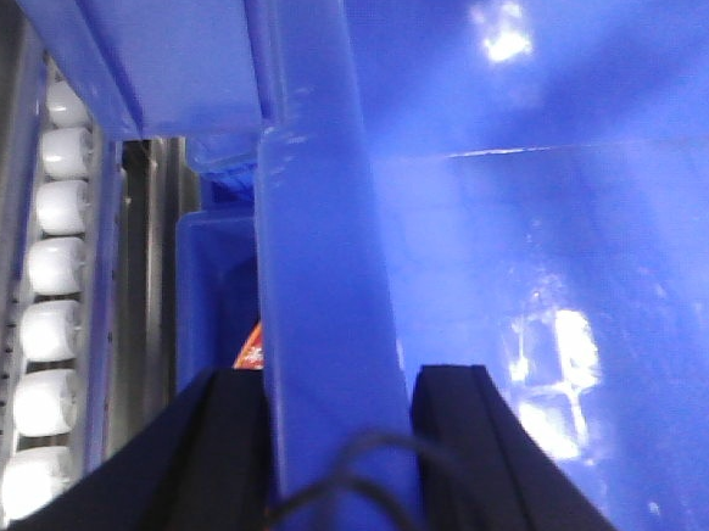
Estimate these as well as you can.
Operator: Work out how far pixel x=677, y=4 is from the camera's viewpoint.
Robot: 23.7 cm
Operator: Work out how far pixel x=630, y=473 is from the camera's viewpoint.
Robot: 27.9 cm
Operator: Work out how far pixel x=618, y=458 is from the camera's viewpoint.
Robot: 28.0 cm
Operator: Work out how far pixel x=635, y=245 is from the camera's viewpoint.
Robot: 31.0 cm
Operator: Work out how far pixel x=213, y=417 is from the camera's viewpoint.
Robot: 9.4 cm
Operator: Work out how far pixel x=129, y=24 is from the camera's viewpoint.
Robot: 26.1 cm
